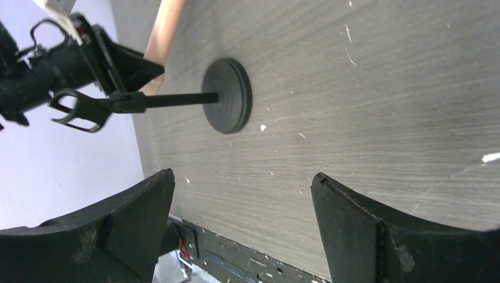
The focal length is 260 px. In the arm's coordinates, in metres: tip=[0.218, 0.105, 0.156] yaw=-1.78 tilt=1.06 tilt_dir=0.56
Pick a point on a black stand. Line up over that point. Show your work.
Black stand: pixel (224, 98)
Where the gripper would land: (363, 144)
Error right in the picture ≈ -0.193 m
Error up in the picture ≈ 0.040 m
Picture right, in the arm's axes = (cos(yaw), sin(yaw)) = (cos(-1.78), sin(-1.78)) = (-0.208, -0.978)
Picture up, in the arm's axes = (-sin(yaw), cos(yaw)) = (0.978, -0.208)
Move = error right × picture right + error up × picture up = -0.193 × (-0.208, -0.978) + 0.040 × (0.978, -0.208) = (0.079, 0.180) m
Goal = tip + move = (0.218, 0.105) + (0.079, 0.180) = (0.297, 0.285) m
Length of the move = √(0.079² + 0.180²) = 0.197 m
Lined up before moving (within 0.02 m)? 0.197 ≥ 0.02, so no
